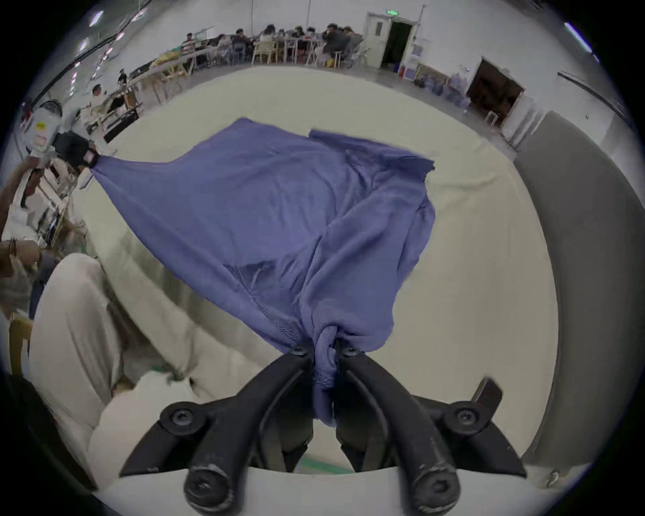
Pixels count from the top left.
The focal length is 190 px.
distance from camera to point (254, 118):
42 centimetres
point (431, 296) or point (301, 137) nearer camera:
point (431, 296)
true distance point (254, 118) to point (344, 106):
31 centimetres
distance from camera to point (271, 278):
22 centimetres
camera depth of point (344, 106):
51 centimetres
distance point (273, 236) to point (410, 121):
67 centimetres
point (410, 121) depth estimate:
53 centimetres
measured depth of point (273, 236):
25 centimetres
